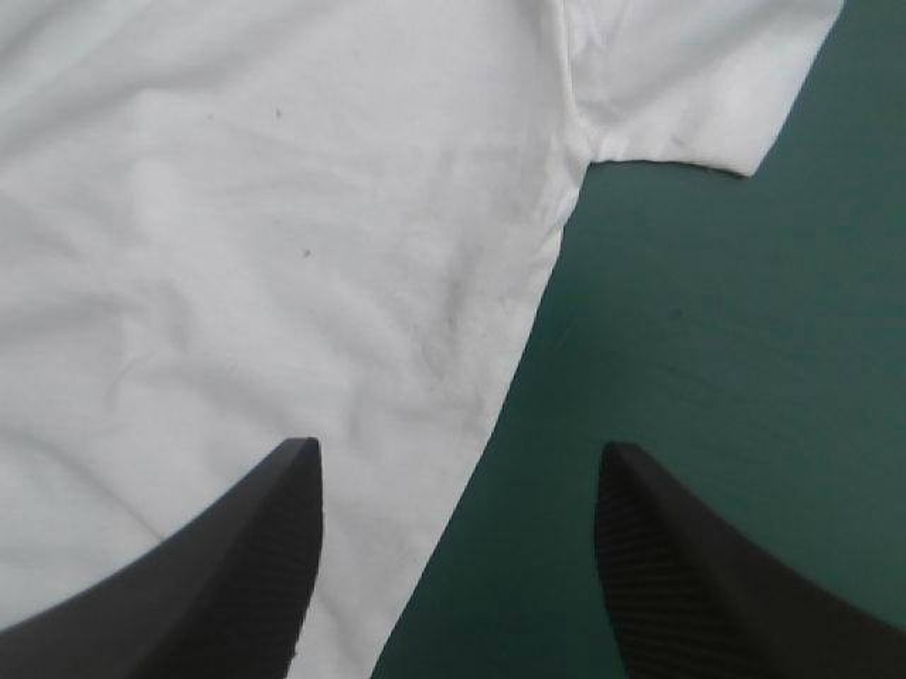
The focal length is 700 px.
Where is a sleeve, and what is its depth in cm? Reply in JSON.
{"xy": [690, 81], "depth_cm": 24.8}
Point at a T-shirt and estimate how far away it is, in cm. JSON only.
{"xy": [285, 212], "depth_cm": 25.8}
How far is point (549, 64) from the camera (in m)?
0.253
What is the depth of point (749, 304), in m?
0.248
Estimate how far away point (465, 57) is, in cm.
25.6
